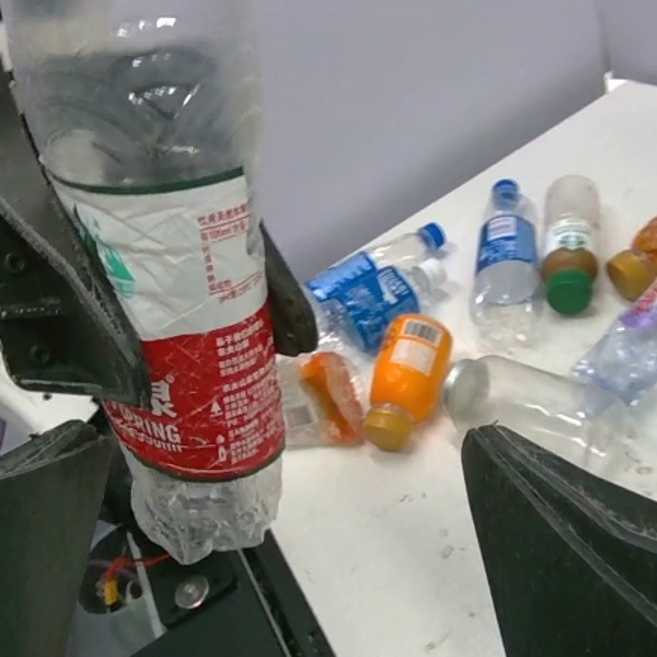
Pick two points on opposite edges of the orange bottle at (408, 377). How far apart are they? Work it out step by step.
Actual size ≈ 12.3 cm
Edges: (385, 450), (427, 318)
Apparent size = sqrt((427 - 385)^2 + (450 - 318)^2) = 139 px
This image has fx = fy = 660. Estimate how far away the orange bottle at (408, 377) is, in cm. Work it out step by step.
Distance from the camera = focal length * actual size / apparent size = 660 * 12.3 / 139 = 58.4 cm
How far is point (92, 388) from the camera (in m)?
0.18
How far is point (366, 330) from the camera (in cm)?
65.2
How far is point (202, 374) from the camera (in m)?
0.16
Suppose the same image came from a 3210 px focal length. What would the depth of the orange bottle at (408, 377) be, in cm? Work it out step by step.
Distance from the camera = focal length * actual size / apparent size = 3210 * 12.3 / 139 = 284.1 cm
